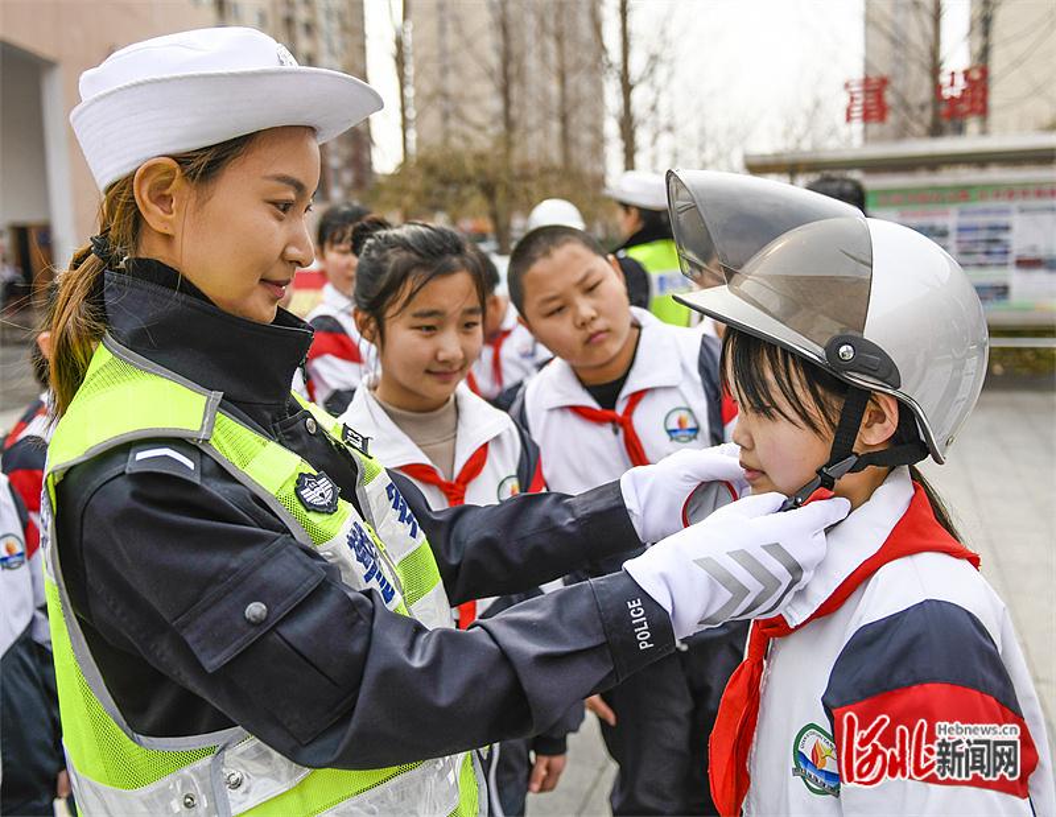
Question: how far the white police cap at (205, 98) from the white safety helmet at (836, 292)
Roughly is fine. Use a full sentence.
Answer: Measured in 3D, the distance from the white police cap at (205, 98) to the white safety helmet at (836, 292) is 0.6 metres.

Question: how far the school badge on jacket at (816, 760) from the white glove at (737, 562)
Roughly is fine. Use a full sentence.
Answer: Measured in 3D, the distance from the school badge on jacket at (816, 760) to the white glove at (737, 562) is 0.2 metres.

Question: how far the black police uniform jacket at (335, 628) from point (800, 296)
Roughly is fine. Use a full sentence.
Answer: Measured in 3D, the distance from the black police uniform jacket at (335, 628) to point (800, 296) is 0.5 metres.

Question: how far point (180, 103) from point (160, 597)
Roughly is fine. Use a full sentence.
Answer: Measured in 3D, the distance from point (180, 103) to point (160, 597) is 0.4 metres.

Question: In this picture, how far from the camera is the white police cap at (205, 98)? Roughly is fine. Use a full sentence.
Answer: The range from the camera to the white police cap at (205, 98) is 1.2 metres.

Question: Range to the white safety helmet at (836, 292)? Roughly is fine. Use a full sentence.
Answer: Seen from the camera, the white safety helmet at (836, 292) lies at a depth of 1.4 metres.

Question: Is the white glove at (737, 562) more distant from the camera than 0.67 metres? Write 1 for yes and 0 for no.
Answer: 1

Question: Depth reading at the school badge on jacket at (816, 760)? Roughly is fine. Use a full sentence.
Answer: The school badge on jacket at (816, 760) lies at roughly 1.3 metres from the camera.

